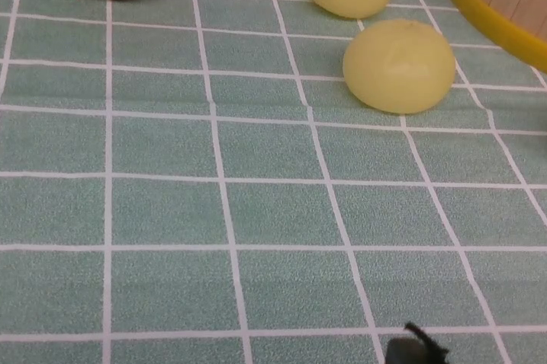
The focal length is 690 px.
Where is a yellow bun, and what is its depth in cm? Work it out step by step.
Location: (397, 62)
Edge pixels: (342, 66), (455, 66)
Size in the image = 455 − 342 = 113 px
Actual size ≈ 5.5 cm
Depth = focal length × actual size / size in the image = 690 × 5.5 / 113 = 33.6 cm
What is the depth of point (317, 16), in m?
0.412
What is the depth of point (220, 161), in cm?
30.8
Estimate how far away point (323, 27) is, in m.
0.405
